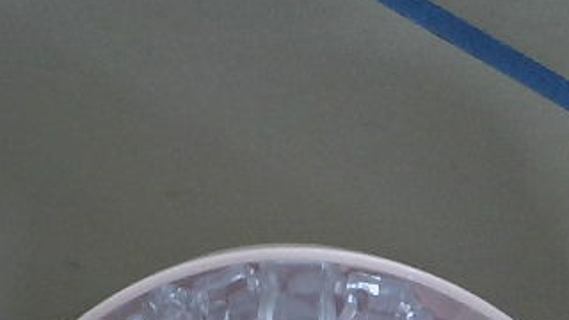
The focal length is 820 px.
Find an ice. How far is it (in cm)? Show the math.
Pixel: (297, 292)
Edge pixels: (261, 294), (335, 297)
Size in pixels = sqrt((335 - 261)**2 + (297 - 294)**2) = 74 px
Physical size ~ 2.5 cm
Depth = focal length * physical size / size in pixels = 820 * 2.5 / 74 = 27.7 cm
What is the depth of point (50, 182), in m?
0.330
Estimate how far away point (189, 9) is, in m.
0.323
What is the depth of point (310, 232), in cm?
32.4
